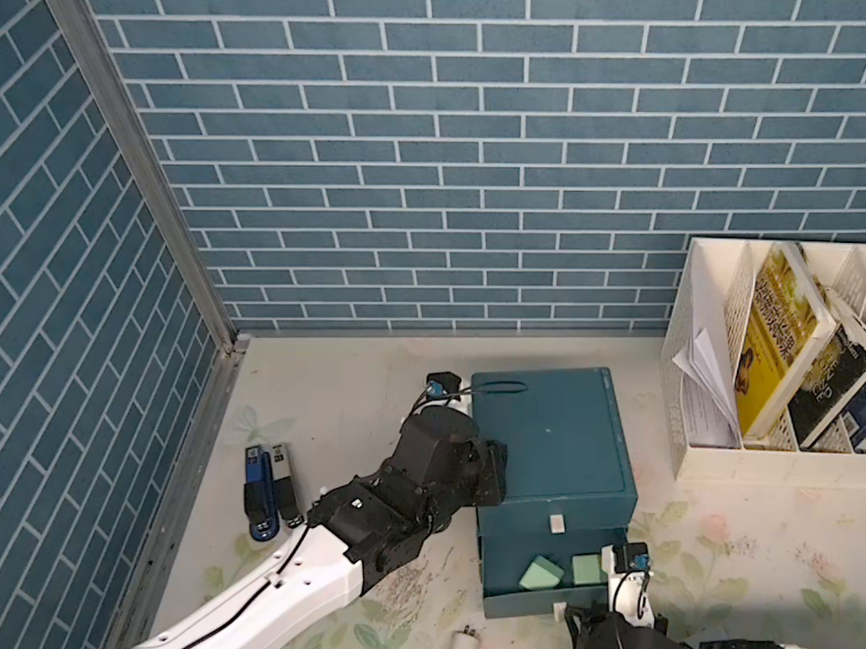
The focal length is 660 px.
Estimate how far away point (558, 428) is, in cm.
82.6
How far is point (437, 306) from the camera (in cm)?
123.3
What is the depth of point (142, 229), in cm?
101.4
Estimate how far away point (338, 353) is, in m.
1.22
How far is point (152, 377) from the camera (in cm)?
102.7
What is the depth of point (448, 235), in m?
1.11
